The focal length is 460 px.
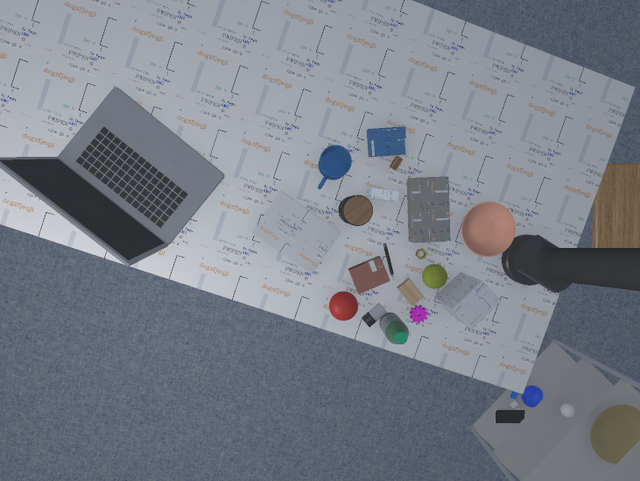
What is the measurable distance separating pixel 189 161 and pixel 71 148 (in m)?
0.290

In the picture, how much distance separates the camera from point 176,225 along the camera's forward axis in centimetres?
117.7

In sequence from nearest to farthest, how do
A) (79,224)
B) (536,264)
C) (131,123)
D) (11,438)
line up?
(79,224)
(536,264)
(131,123)
(11,438)

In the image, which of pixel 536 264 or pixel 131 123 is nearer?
pixel 536 264

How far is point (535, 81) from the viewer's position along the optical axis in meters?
1.195

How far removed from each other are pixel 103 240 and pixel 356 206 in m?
0.550

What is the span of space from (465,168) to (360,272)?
1.289ft

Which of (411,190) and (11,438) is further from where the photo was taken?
(11,438)

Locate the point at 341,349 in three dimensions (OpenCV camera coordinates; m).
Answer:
(0.103, 0.509, 2.153)

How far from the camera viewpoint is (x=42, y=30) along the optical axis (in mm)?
1144

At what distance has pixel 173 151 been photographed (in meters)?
1.164

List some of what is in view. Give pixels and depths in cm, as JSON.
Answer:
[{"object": "box", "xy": [386, 141], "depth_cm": 116.3}, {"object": "bottle", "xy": [394, 328], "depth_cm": 110.6}, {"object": "laptop", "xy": [121, 180], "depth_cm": 116.4}, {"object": "block", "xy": [410, 292], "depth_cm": 120.1}]

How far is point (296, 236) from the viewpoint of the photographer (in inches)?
45.59

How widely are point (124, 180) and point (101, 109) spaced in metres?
0.185

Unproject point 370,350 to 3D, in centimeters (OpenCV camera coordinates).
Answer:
(24.0, 51.5, 215.8)

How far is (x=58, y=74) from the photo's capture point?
1.153 metres

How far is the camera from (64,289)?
2090mm

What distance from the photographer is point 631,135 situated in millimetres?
2130
